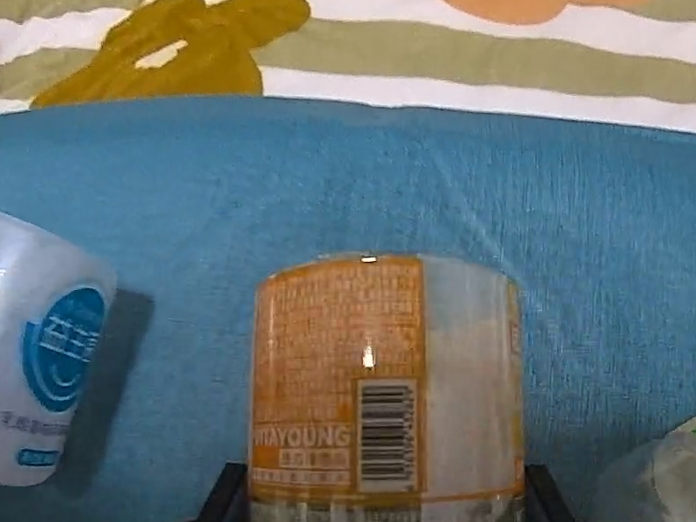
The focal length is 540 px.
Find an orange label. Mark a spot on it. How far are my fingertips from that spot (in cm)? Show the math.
Where the fingertips would meet: at (385, 489), depth ≈ 12.9 cm
Orange label: at (337, 330), depth ≈ 9.1 cm
Forward = object depth − fingertip depth = 9.1 − 12.9 = -3.8 cm
Right of the fingertips ≈ -0.8 cm
Down from the fingertips ≈ -3.8 cm
Total distance = √(forward² + right² + down²) = √((-3.8)² + (-0.8)² + (-3.8)²) = 5.4 cm
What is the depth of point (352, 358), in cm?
9.0
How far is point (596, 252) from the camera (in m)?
0.18
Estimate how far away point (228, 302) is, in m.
0.18
